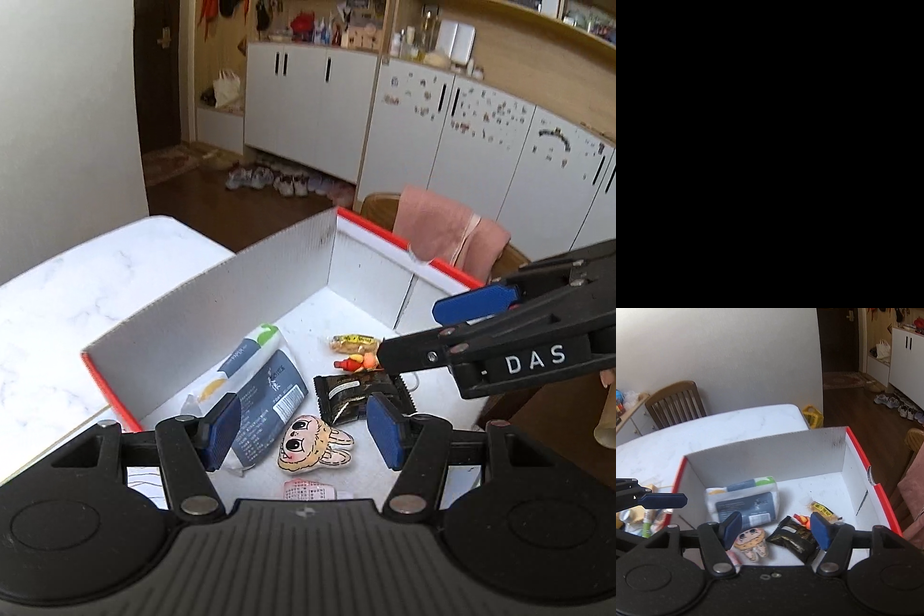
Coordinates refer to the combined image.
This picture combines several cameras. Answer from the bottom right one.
the sachet at column 795, row 538 - width: 40 mm.
camera range to the sachet at column 795, row 538: 241 mm.
3D distance between the grey-blue barcoded pouch at column 744, row 501 and the sachet at column 795, row 538: 94 mm.
